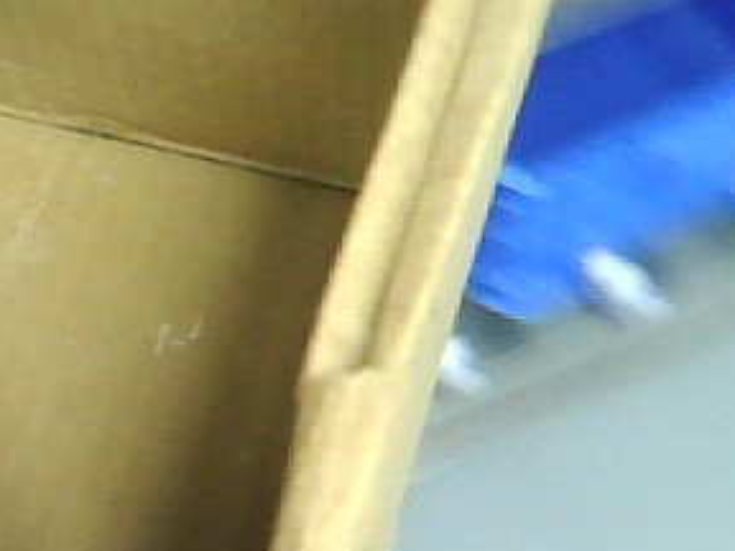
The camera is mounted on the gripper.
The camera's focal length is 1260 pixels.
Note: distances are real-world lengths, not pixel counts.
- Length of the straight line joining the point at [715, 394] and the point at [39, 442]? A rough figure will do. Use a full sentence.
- distance from the point at [715, 394] to the point at [39, 442] is roughly 1.06 m
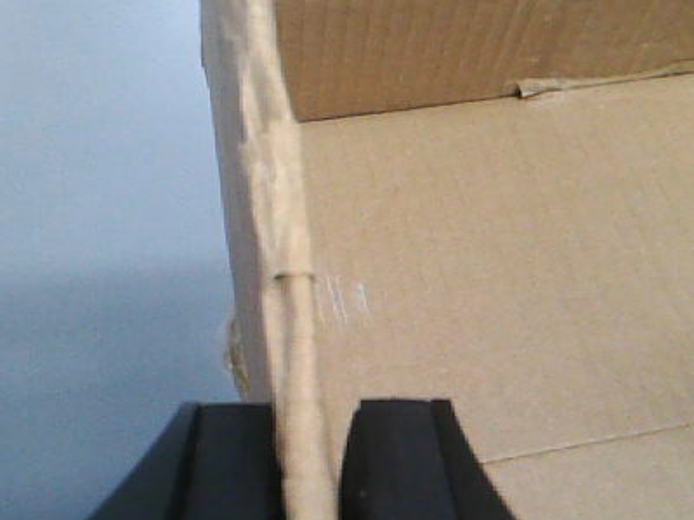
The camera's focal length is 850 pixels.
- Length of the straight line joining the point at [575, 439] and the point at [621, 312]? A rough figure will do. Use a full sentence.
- distance from the point at [575, 439] to the point at [621, 312] is roughly 0.05 m
